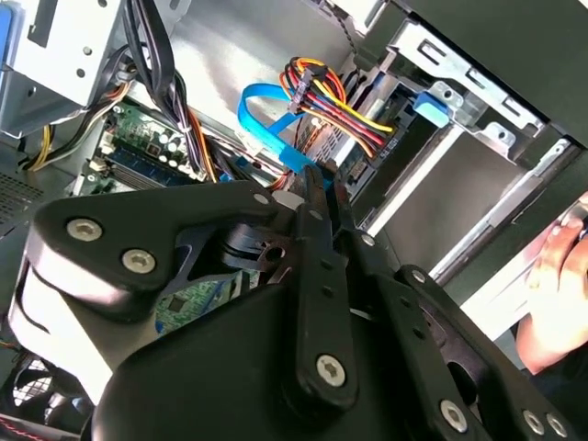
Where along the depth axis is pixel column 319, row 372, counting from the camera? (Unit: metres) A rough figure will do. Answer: 0.06 m
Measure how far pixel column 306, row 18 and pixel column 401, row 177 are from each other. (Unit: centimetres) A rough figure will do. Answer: 17 cm
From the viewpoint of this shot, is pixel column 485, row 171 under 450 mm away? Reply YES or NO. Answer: YES
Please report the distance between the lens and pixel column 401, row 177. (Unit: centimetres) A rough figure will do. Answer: 19 cm
